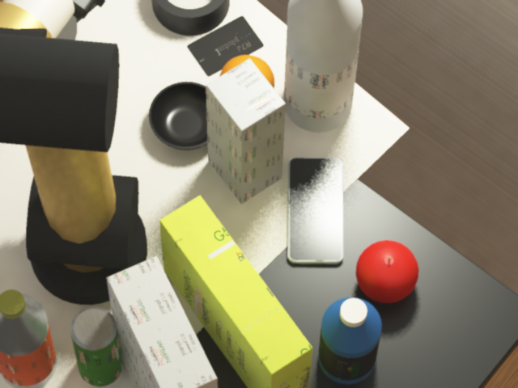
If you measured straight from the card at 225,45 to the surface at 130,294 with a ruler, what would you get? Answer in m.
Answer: About 0.50 m.
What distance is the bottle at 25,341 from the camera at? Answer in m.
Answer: About 2.31 m.
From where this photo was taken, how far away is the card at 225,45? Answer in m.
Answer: About 2.63 m.
